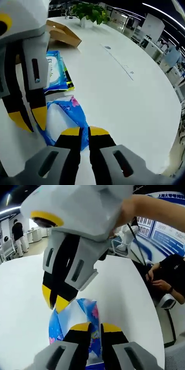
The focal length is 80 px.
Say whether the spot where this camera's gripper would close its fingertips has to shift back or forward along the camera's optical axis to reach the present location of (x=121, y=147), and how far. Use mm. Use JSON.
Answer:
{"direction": "back", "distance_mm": 74}

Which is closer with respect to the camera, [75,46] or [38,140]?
[38,140]

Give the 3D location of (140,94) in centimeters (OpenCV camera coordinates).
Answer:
(19.5, 0.8, 28.9)

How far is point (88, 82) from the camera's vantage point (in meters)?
0.253

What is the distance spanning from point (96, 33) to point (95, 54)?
14.95 inches

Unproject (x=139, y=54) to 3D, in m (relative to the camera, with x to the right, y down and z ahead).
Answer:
(0.384, -0.301, 0.529)

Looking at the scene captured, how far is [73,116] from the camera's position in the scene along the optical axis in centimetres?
13.4

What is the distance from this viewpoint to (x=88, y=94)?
0.760 ft

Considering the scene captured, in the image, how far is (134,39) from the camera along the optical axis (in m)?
2.357

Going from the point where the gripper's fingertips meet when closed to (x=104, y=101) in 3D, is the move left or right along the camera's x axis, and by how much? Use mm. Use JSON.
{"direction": "right", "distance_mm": 37}

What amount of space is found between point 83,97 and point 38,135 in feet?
0.507

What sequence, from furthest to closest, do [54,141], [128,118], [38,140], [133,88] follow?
[133,88] > [128,118] > [38,140] > [54,141]

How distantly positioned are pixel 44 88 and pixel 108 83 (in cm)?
22.3

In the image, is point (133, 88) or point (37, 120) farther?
point (133, 88)

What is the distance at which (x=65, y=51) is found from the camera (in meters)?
0.318

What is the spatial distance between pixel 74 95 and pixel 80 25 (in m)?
0.779

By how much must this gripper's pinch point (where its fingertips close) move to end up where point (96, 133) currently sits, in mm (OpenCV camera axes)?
(6, -6, -45)

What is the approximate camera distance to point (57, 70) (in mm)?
202

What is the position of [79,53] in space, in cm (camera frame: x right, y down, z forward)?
(-5.6, -17.4, 32.7)

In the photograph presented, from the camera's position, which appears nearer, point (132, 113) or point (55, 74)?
point (55, 74)

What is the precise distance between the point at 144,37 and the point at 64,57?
3.277 m

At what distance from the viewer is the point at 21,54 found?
5.5 cm

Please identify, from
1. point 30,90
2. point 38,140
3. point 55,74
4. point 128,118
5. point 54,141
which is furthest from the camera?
point 128,118

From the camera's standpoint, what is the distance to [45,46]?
0.066 metres

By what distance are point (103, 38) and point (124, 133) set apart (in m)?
0.606

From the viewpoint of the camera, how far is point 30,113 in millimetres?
160

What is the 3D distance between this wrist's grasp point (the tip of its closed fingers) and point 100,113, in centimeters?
8.5
